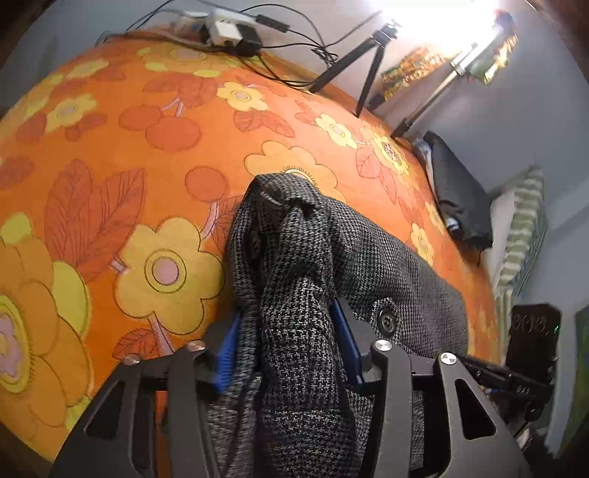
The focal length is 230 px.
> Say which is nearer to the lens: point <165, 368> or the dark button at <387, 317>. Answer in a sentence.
That's point <165, 368>.
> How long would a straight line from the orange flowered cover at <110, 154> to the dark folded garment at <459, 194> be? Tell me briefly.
Looks like 22.5in.
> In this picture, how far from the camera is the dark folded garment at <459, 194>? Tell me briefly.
Somewhere near 15.2in.
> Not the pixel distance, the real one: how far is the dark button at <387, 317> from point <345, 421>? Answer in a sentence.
I get 2.9in.
